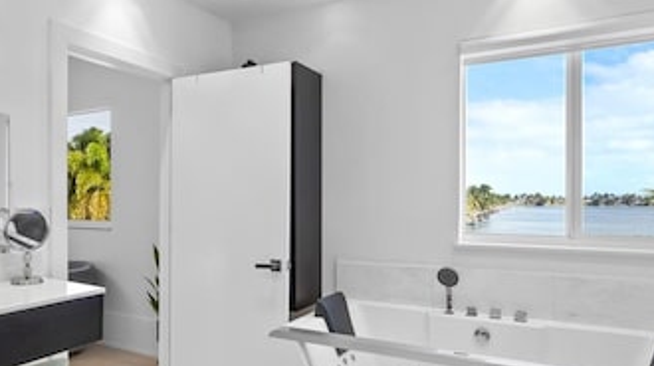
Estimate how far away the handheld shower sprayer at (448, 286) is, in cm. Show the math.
Edge pixels: (442, 267), (453, 313)
Real size ≈ 28.2 cm
Size in the image = sqrt((453 - 442)^2 + (313 - 267)^2) = 47 px
Focal length ≈ 510 px
Depth = focal length * real size / size in the image = 510 * 28.2 / 47 = 306.0 cm
